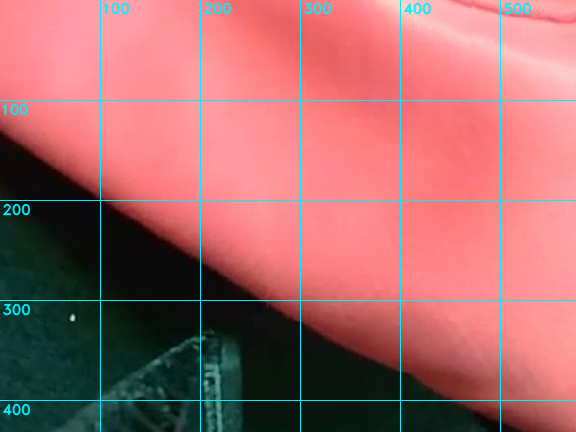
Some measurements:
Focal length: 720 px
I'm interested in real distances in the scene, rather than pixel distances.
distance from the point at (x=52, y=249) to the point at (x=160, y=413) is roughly 4.8 centimetres
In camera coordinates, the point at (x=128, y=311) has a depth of 13.9 centimetres.
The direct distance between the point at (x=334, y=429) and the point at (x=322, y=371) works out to 1.2 centimetres.
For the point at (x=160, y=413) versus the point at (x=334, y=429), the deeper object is the point at (x=334, y=429).
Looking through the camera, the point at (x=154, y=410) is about 10.5 centimetres away.
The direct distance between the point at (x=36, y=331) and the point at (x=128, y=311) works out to 1.8 centimetres.
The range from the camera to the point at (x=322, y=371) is 14.3 centimetres.
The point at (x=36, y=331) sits 13.8 centimetres from the camera.
